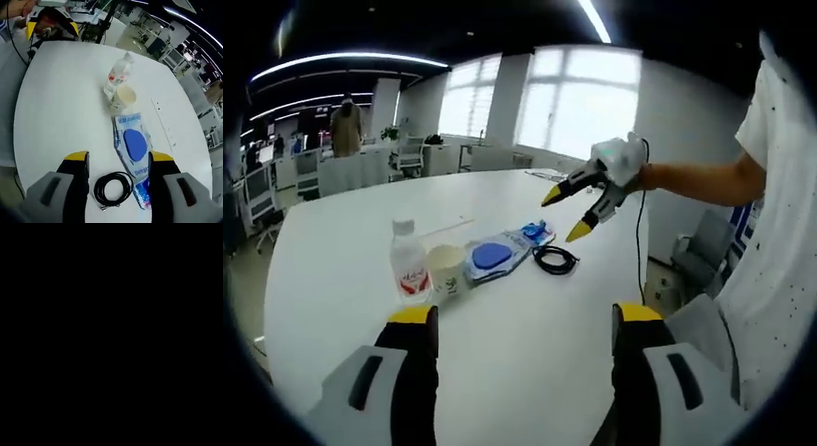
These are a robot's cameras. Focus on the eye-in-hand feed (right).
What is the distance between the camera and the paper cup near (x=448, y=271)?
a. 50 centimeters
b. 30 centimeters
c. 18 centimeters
b. 30 centimeters

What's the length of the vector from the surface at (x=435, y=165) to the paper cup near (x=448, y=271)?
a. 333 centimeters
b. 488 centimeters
a. 333 centimeters

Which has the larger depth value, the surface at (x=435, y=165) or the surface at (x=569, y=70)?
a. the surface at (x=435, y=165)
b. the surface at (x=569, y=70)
a. the surface at (x=435, y=165)

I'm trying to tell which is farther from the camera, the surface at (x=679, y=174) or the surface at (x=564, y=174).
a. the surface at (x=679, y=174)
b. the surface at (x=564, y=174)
b. the surface at (x=564, y=174)

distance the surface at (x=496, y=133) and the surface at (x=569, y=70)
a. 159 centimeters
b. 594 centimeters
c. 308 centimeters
a. 159 centimeters

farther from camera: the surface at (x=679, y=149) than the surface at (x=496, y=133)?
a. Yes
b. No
b. No

